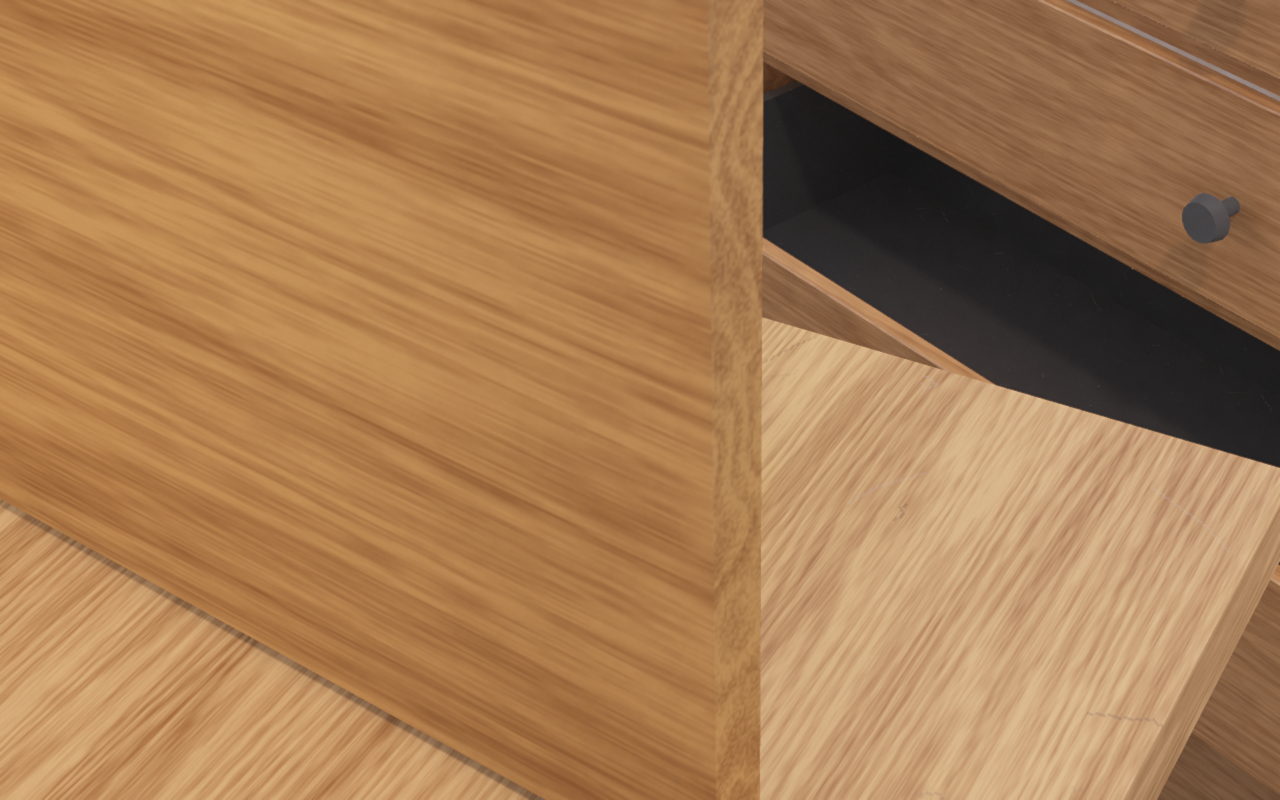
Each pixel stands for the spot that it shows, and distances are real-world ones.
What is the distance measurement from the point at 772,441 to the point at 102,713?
0.552 ft

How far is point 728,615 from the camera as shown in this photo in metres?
0.40

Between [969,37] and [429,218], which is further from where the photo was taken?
[969,37]

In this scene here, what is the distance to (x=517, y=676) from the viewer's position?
0.44 meters

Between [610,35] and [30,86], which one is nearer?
[610,35]

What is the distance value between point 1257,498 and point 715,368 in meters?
0.21

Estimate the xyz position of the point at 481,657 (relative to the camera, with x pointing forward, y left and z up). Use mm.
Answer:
(448, 30, -49)

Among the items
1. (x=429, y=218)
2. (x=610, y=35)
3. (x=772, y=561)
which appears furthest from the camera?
(x=772, y=561)

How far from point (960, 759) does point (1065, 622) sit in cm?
4.8

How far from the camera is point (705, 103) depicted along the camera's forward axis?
13.26 inches

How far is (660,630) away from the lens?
408 mm

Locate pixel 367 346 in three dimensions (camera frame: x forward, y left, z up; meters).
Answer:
(0.419, 0.049, 0.010)

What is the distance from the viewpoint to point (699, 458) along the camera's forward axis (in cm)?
37.8

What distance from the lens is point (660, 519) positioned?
392 millimetres

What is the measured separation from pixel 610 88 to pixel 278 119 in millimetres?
79

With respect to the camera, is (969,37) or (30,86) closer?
(30,86)

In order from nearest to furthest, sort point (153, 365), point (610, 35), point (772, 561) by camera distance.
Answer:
1. point (610, 35)
2. point (153, 365)
3. point (772, 561)

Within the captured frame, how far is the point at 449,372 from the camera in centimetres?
40.8

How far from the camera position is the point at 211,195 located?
1.395 ft

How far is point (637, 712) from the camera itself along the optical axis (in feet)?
1.39

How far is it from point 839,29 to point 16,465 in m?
1.03

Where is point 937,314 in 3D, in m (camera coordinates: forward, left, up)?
(1.576, -0.201, 0.058)

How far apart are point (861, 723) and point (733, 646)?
0.08 meters
